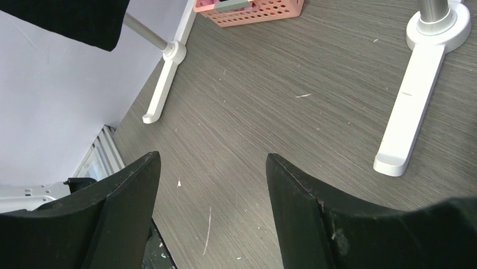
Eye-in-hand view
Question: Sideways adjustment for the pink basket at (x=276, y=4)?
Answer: right: 4.1 in

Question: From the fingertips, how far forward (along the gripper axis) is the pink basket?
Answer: 14.2 in

